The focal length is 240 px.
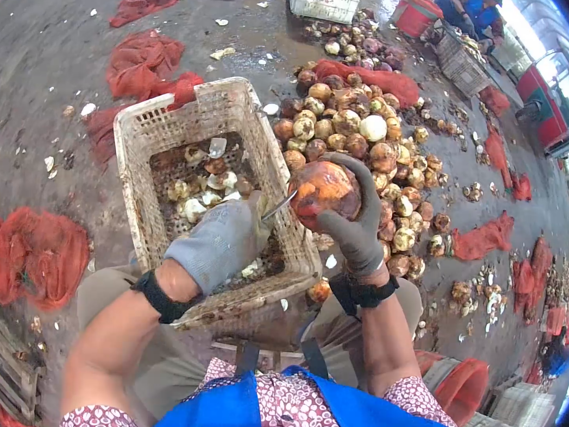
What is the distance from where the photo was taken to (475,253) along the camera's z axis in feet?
3.11

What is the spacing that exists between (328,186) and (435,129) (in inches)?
45.83

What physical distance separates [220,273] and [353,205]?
0.553ft

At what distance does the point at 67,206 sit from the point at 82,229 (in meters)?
0.14

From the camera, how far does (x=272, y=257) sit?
2.355ft

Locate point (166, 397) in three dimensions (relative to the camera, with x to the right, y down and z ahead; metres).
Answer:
(-0.157, 0.262, 0.236)

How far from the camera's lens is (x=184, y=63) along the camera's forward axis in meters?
0.83

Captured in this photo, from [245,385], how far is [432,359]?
2.623 ft

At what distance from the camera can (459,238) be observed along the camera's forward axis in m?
0.91

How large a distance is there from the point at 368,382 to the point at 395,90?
1.10 meters

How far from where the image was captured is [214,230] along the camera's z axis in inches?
10.13

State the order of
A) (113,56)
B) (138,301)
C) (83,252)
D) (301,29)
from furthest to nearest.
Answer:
(301,29) > (113,56) > (83,252) > (138,301)

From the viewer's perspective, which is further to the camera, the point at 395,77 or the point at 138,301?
the point at 395,77

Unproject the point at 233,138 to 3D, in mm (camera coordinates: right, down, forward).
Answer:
(-167, -252, 772)

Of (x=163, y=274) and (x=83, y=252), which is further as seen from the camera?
(x=83, y=252)

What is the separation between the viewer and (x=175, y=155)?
716 millimetres

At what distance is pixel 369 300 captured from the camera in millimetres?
321

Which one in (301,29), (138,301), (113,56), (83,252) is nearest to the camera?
(138,301)

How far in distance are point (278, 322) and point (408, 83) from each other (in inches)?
47.17

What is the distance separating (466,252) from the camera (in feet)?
3.02

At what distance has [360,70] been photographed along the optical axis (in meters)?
0.90

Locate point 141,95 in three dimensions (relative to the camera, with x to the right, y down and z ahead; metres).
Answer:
(-0.505, -0.438, 0.687)

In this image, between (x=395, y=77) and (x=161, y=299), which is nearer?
(x=161, y=299)
